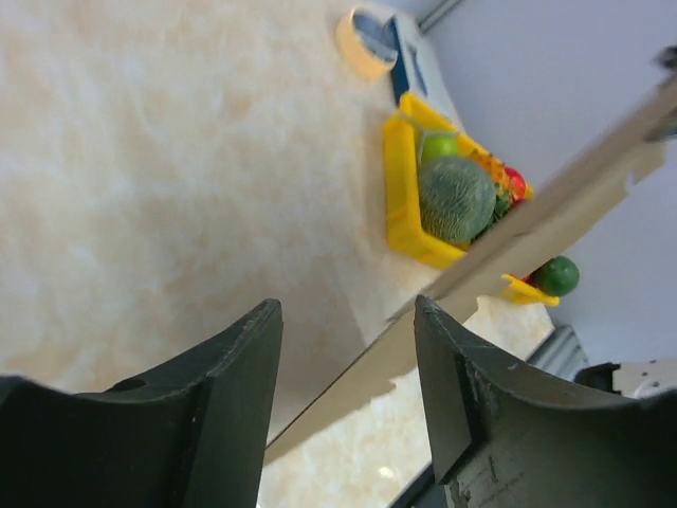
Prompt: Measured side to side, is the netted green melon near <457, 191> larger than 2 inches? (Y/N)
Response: Y.

